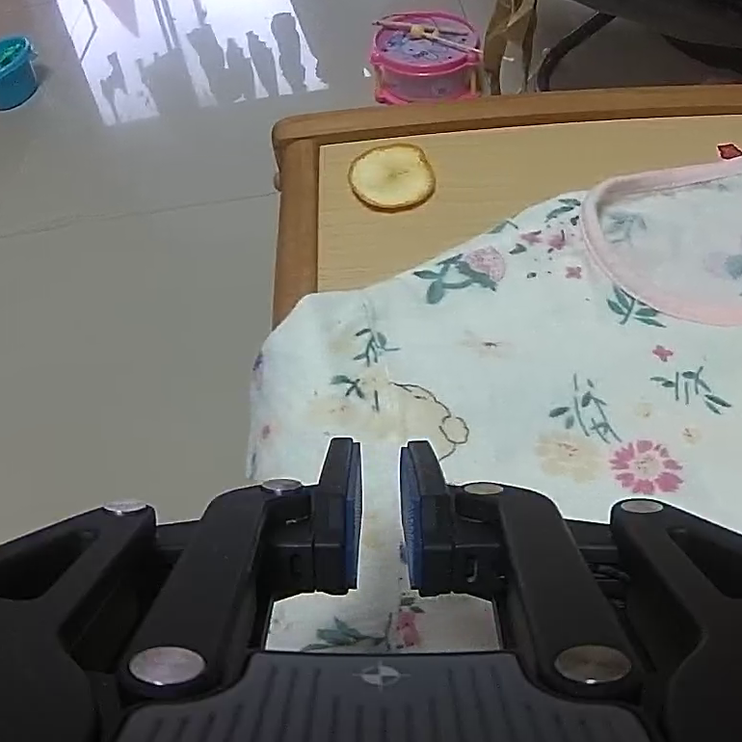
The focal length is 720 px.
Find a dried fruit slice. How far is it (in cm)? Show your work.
Location: (393, 178)
Endpoints: (349, 189), (433, 168)
Span in pixels = sqrt((433 - 349)**2 + (189 - 168)**2) = 87 px
Physical span ~ 3.9 cm
Distance from the camera = focal length * physical span / span in pixels = 720 * 3.9 / 87 = 32.3 cm
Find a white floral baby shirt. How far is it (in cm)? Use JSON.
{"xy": [730, 379], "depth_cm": 23.9}
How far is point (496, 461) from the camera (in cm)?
22.7
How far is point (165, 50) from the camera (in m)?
1.31
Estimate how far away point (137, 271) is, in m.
0.95
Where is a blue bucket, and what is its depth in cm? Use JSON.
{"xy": [5, 70], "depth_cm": 118.1}
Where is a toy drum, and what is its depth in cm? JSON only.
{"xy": [427, 56], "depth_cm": 102.7}
